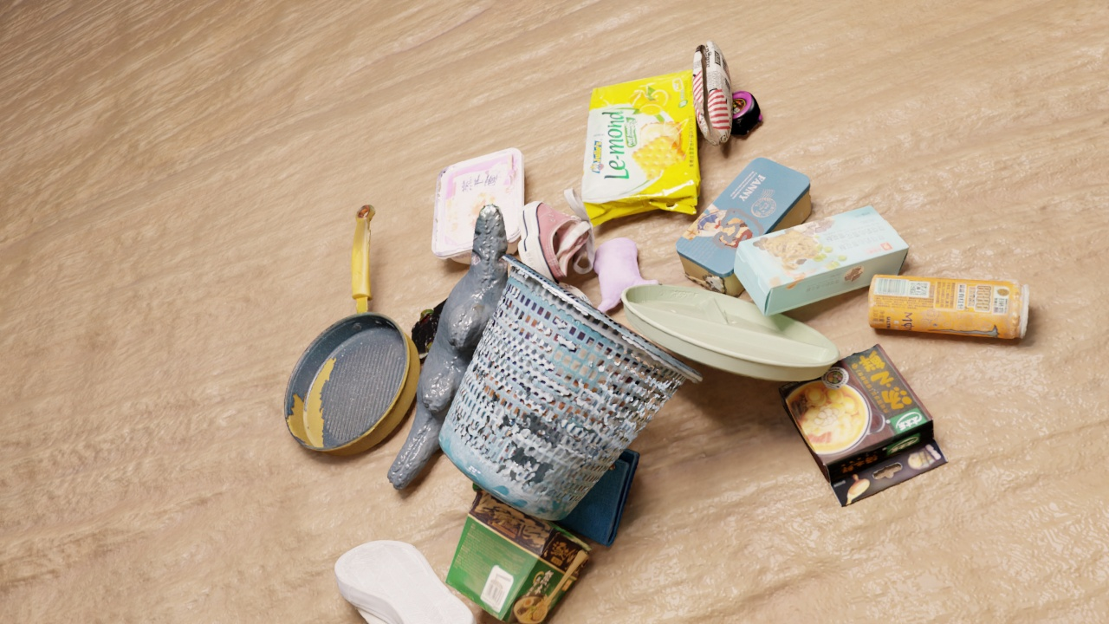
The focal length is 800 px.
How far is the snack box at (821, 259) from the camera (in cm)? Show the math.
Endpoints: (740, 282), (900, 237)
Actual size ≈ 18.5 cm
Size in the image = √((900 - 740)² + (282 - 237)²) = 166 px
Depth = focal length · actual size / size in the image = 800 · 18.5 / 166 = 89.2 cm
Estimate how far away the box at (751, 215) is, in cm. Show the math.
Endpoints: (793, 169), (694, 282)
Actual size ≈ 18.2 cm
Size in the image = √((793 - 694)² + (282 - 169)²) = 150 px
Depth = focal length · actual size / size in the image = 800 · 18.2 / 150 = 97.1 cm
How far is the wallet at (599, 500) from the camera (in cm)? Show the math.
Endpoints: (639, 454), (567, 530)
Actual size ≈ 11.4 cm
Size in the image = √((639 - 567)² + (530 - 454)²) = 105 px
Depth = focal length · actual size / size in the image = 800 · 11.4 / 105 = 86.9 cm
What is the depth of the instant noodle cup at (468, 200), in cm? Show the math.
Endpoints: (468, 159), (467, 263)
Actual size ≈ 14.9 cm
Size in the image = √((468 - 467)² + (263 - 159)²) = 104 px
Depth = focal length · actual size / size in the image = 800 · 14.9 / 104 = 114.6 cm
